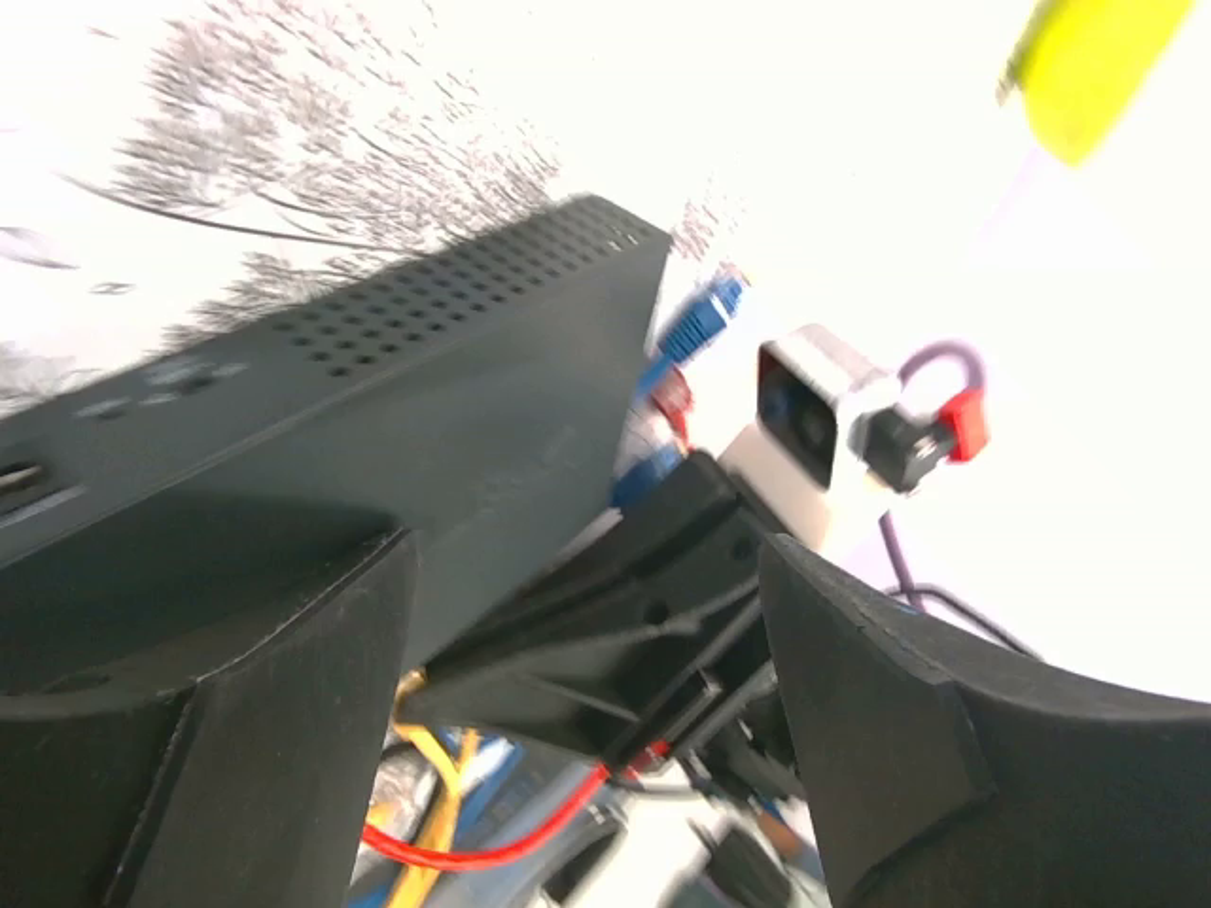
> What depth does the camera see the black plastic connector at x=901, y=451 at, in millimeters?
roughly 212 mm
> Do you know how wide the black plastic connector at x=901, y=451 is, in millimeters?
roughly 23 mm
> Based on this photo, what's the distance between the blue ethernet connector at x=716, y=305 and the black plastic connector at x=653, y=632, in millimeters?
roughly 112 mm
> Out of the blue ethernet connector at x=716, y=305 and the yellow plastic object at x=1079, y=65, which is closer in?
the blue ethernet connector
